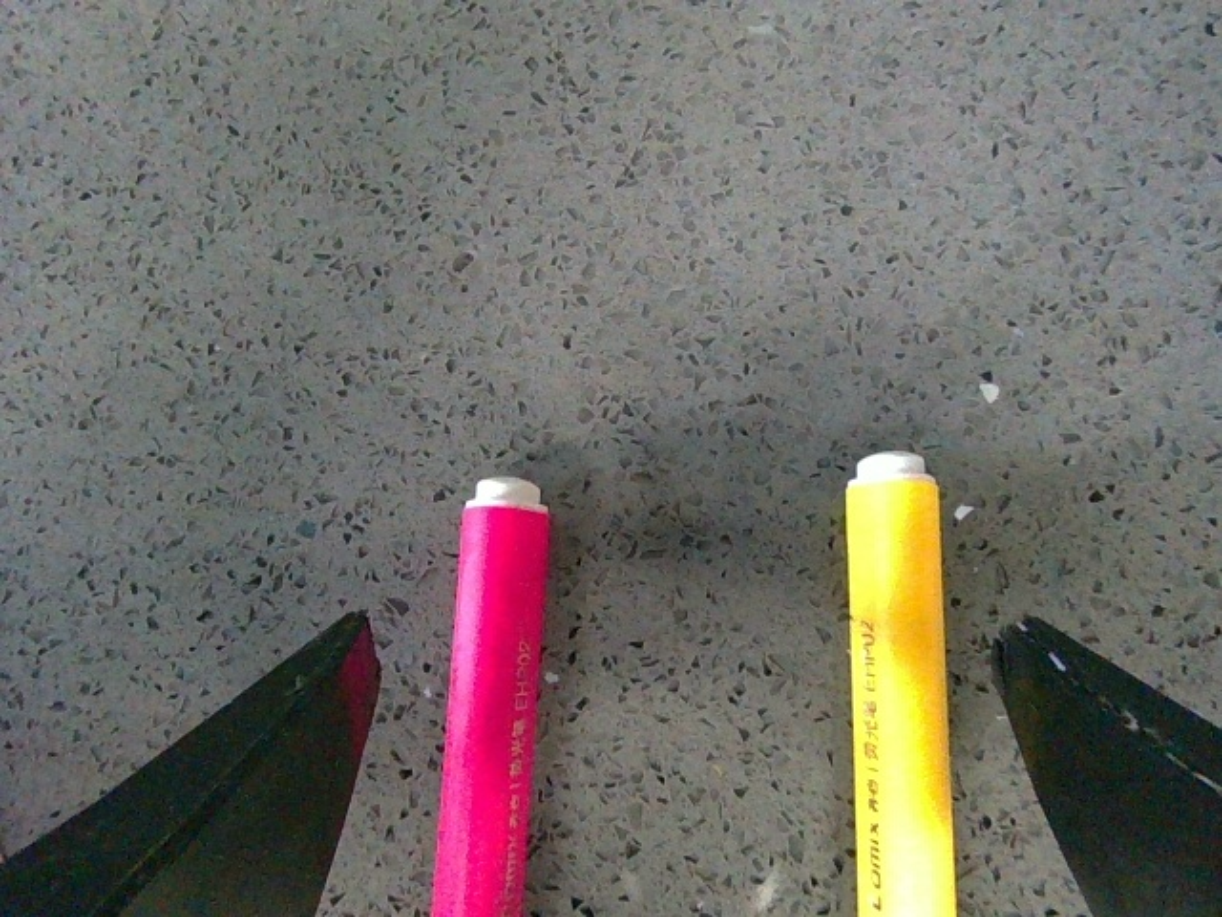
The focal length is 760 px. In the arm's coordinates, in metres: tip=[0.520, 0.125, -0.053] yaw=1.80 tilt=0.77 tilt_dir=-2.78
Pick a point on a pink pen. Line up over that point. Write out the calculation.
Pink pen: pixel (503, 545)
Where the gripper would land: (680, 642)
Error right in the picture ≈ -0.028 m
Error up in the picture ≈ 0.015 m
Picture right, in the arm's axes = (cos(yaw), sin(yaw)) = (cos(1.80), sin(1.80)) = (-0.227, 0.974)
Picture up, in the arm's axes = (-sin(yaw), cos(yaw)) = (-0.974, -0.227)
Move = error right * picture right + error up * picture up = -0.028 * (-0.227, 0.974) + 0.015 * (-0.974, -0.227) = (-0.008, -0.031) m
Goal = tip + move = (0.520, 0.125) + (-0.008, -0.031) = (0.512, 0.094) m
Length of the move = sqrt((-0.008)^2 + (-0.031)^2) = 0.032 m
Lined up to begin with (within 0.02 m)? 0.032 >= 0.02, so no
